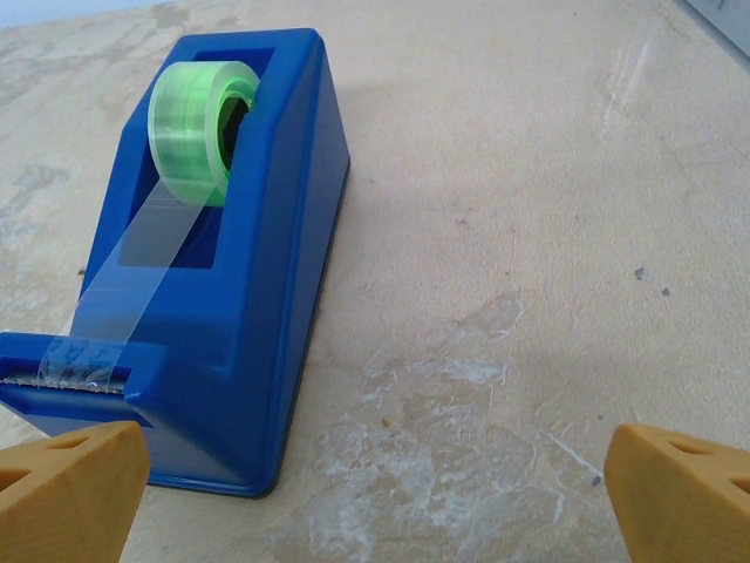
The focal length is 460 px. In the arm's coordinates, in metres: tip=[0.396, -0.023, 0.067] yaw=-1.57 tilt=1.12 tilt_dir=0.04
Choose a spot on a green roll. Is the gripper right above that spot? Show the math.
Green roll: pixel (199, 102)
Going straight down, the gripper lands at: (392, 502)
Gap right in the picture ~ -0.047 m
Gap up in the picture ~ 0.086 m
Picture right, in the arm's axes = (cos(yaw), sin(yaw)) = (cos(-1.57), sin(-1.57)) = (0.001, -1.000)
Picture up, in the arm's axes = (-sin(yaw), cos(yaw)) = (1.000, 0.001)
Move = gap right * picture right + gap up * picture up = -0.047 * (0.001, -1.000) + 0.086 * (1.000, 0.001) = (0.086, 0.047) m
New position = tip + move = (0.396, -0.023) + (0.086, 0.047) = (0.482, 0.024) m
Distance to move = sqrt(0.086**2 + 0.047**2) = 0.098 m
Lined up (within 0.02 m)? 0.098 >= 0.02, so no
